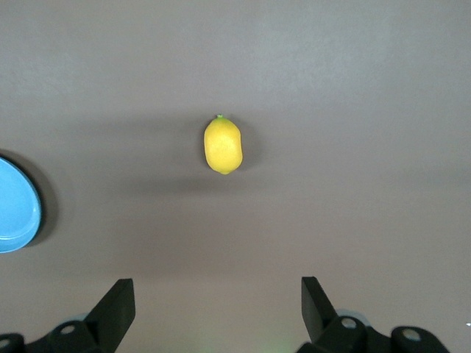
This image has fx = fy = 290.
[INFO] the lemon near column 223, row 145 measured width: 0.054 m
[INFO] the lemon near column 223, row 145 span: 0.092 m
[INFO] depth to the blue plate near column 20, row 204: 0.517 m
